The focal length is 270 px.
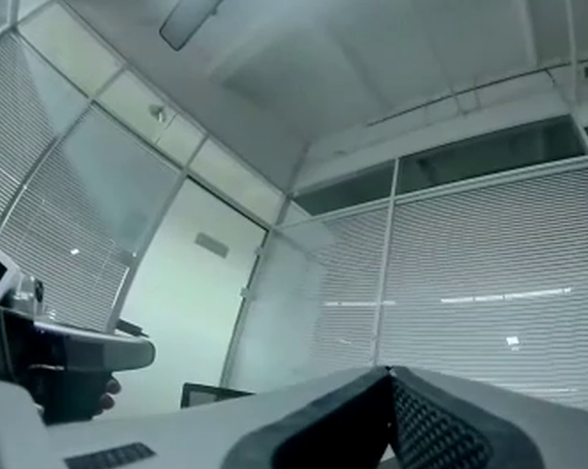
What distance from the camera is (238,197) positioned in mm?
2605

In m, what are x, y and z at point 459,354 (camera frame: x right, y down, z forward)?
(0.720, 0.569, 0.993)

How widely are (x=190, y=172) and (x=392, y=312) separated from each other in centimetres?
193.7

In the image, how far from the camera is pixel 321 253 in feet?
6.744

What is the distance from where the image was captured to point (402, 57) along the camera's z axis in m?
1.855

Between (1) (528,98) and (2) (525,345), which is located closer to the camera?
(2) (525,345)

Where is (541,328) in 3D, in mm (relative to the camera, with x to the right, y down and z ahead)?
(1005, 419, 768)

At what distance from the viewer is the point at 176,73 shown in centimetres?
229.1

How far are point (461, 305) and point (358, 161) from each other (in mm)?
1604

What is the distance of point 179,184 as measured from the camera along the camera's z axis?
223.5cm

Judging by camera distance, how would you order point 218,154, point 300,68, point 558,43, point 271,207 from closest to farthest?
1. point 558,43
2. point 300,68
3. point 218,154
4. point 271,207

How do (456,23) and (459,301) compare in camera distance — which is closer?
(459,301)

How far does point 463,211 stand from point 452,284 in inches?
18.11

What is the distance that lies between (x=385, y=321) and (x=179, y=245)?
1647 mm

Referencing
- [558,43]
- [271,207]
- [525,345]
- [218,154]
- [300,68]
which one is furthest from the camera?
[271,207]

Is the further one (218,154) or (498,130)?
(218,154)

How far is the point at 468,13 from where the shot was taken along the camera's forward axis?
1318mm

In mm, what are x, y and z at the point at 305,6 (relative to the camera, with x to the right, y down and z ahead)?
(-36, -1753, 1748)

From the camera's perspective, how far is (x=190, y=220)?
7.454 ft

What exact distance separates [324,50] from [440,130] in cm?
119.9

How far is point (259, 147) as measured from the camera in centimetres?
280.6

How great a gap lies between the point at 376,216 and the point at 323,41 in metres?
1.547

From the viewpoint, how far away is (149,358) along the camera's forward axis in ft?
6.032
